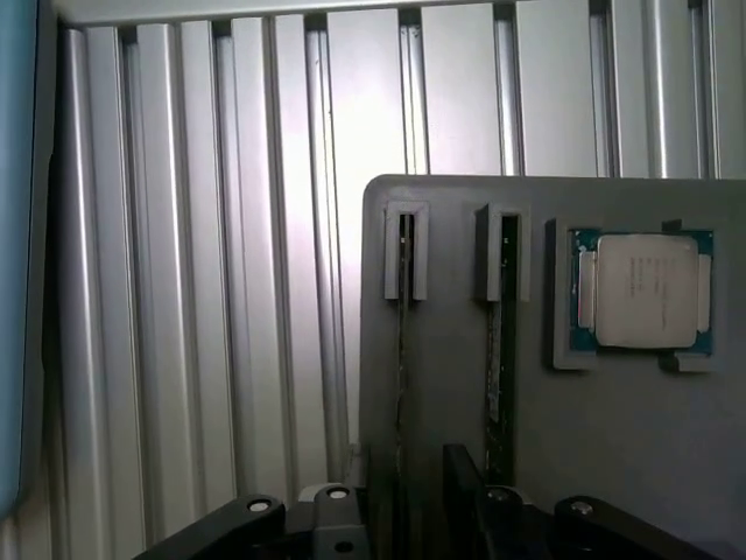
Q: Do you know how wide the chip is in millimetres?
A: About 51 millimetres, judging by the image.
